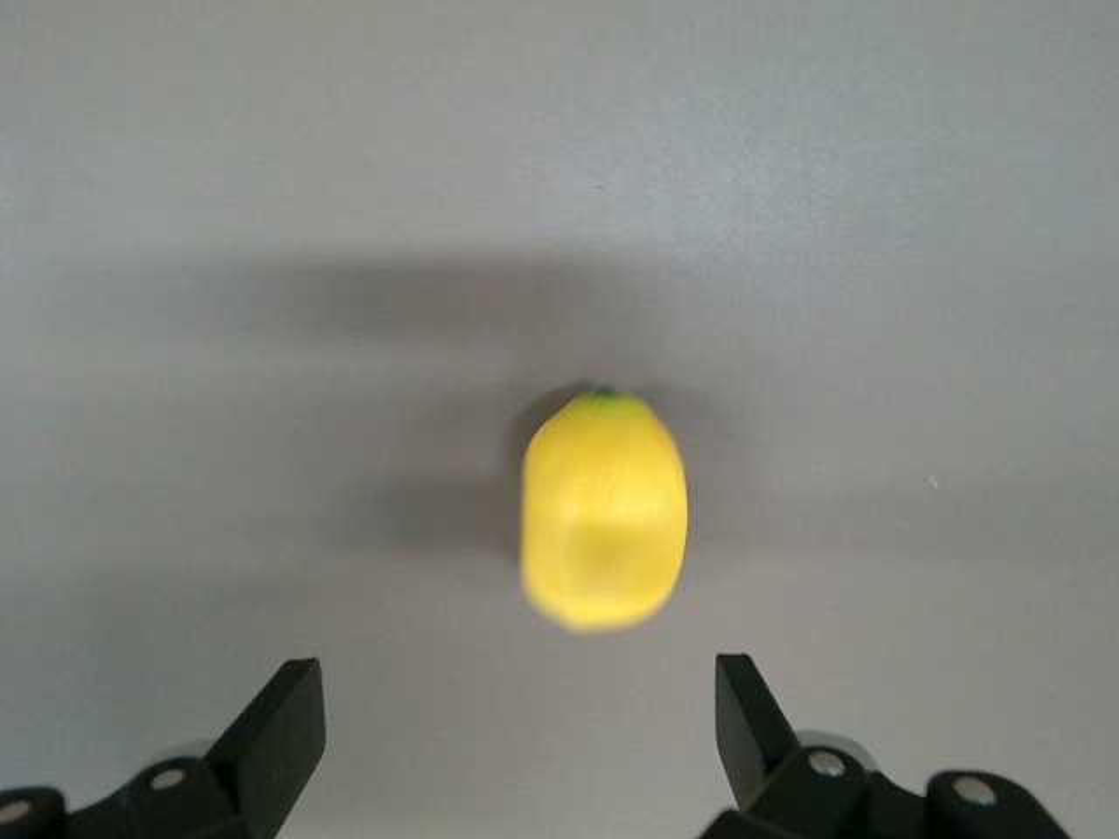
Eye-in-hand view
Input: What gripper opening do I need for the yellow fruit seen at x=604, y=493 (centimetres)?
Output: 5.5 centimetres.
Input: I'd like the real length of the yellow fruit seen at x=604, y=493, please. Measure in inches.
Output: 3.3 inches.
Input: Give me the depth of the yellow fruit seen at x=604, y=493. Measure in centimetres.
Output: 21.5 centimetres.
